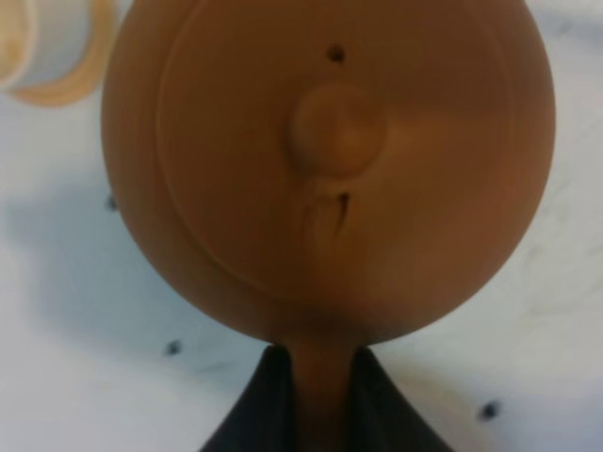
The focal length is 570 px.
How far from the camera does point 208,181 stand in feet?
0.306

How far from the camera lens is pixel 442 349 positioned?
256mm

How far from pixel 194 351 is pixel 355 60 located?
9.21 inches

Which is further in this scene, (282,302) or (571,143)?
(571,143)

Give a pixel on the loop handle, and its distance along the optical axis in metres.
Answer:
(320, 362), 0.099 metres

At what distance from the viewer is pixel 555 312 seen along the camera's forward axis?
0.779 ft

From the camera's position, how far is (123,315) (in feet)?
0.980

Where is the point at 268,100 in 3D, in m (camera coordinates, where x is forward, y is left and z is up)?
(0.089, 0.006, 0.020)

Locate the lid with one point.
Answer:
(338, 132)

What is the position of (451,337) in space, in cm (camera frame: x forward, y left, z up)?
(25.2, -6.4, -4.8)

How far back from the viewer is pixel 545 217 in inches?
8.90

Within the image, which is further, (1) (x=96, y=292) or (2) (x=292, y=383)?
(1) (x=96, y=292)

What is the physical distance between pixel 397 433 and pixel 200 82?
0.204ft

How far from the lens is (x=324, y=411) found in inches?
3.91

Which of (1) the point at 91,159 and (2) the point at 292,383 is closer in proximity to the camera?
(2) the point at 292,383

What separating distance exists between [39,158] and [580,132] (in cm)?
24.1

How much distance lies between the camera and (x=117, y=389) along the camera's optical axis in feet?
1.033

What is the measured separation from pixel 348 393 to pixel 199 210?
0.140ft

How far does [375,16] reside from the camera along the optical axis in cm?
8.8
